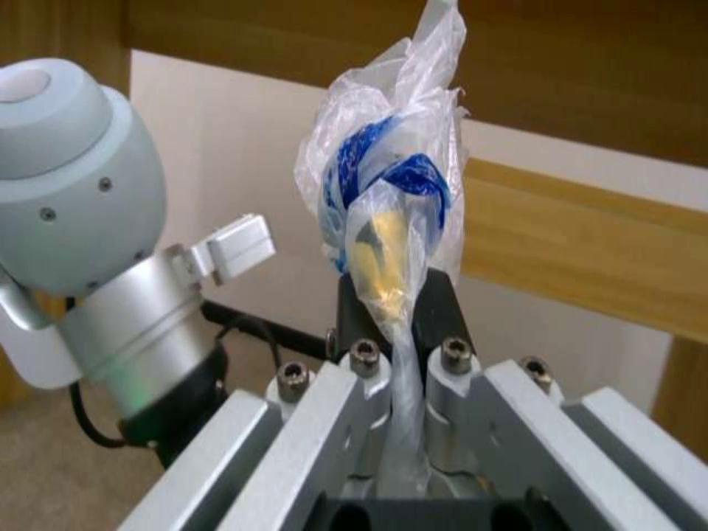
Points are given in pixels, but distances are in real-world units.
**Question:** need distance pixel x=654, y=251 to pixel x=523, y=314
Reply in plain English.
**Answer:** Estimated: 0.682 metres.

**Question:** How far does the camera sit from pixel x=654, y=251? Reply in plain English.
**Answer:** Roughly 0.357 metres.

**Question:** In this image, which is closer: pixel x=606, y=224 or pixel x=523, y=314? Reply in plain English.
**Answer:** Pixel x=606, y=224 is nearer.

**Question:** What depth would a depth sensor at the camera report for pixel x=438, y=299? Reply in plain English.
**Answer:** I'd estimate 0.116 metres.

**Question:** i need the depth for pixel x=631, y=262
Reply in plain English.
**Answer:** Looks like 0.362 metres.

